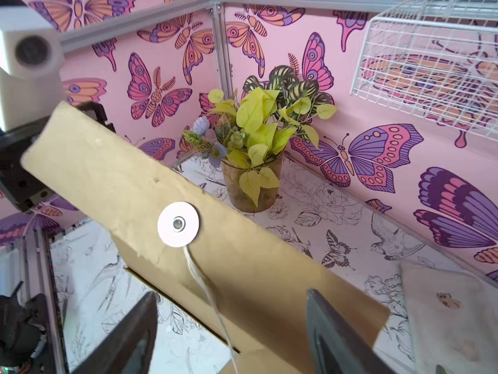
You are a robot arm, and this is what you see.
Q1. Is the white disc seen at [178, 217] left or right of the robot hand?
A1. left

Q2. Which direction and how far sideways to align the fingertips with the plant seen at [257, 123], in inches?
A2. 2.0 inches right

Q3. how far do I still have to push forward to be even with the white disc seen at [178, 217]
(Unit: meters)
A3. about 0.039 meters

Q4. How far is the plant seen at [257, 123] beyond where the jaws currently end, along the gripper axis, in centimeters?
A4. about 35.7 centimeters

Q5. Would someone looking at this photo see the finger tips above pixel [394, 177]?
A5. no

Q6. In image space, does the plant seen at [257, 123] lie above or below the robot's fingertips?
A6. above

